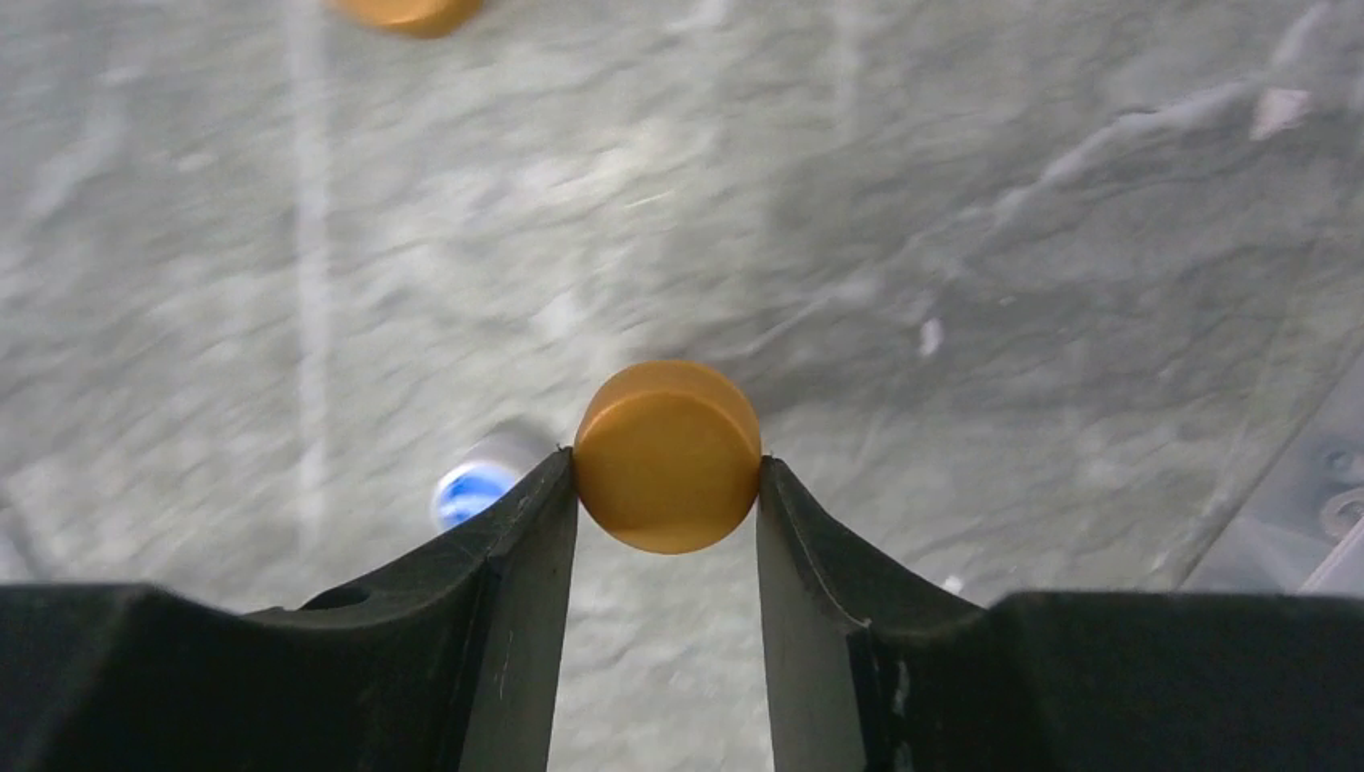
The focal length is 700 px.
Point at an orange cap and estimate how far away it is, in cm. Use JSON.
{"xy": [669, 446], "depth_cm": 13.6}
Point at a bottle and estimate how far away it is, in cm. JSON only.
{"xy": [509, 451], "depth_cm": 18.6}
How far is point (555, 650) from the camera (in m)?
0.12
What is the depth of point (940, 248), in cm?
15.1
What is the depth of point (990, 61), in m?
0.14
